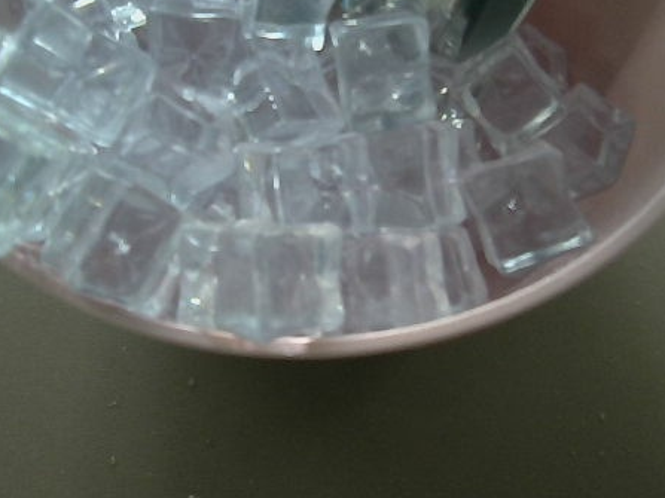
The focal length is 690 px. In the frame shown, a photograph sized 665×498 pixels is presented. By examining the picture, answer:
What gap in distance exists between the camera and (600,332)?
224mm

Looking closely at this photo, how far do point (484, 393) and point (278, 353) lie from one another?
0.110 m

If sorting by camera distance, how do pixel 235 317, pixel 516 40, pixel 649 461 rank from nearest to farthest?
1. pixel 235 317
2. pixel 516 40
3. pixel 649 461

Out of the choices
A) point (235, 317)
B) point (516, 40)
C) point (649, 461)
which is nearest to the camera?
point (235, 317)

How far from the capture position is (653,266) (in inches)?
9.09

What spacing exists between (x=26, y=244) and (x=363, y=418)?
119mm

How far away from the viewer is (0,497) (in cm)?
21.3

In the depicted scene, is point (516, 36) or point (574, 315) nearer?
point (516, 36)

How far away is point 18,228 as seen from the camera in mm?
137

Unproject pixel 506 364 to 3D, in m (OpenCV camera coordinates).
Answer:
(0.056, 0.037, 0.222)

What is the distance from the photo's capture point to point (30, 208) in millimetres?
139

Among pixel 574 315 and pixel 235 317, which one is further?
pixel 574 315

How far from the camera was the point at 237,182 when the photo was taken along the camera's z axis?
160 mm

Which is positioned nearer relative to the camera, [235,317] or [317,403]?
[235,317]

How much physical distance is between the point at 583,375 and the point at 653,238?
2.15 inches

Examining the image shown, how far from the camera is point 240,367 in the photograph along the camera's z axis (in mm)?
224

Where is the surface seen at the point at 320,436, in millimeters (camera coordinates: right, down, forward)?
(-4, 58, 216)

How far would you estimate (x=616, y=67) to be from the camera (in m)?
0.196

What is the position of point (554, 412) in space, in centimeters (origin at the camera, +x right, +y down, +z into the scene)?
(6.9, 5.1, 21.7)

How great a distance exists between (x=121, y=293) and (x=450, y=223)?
0.233 feet

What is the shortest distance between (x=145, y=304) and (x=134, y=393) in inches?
3.62

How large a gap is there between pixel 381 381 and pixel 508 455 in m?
0.044

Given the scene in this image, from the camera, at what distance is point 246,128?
171 millimetres
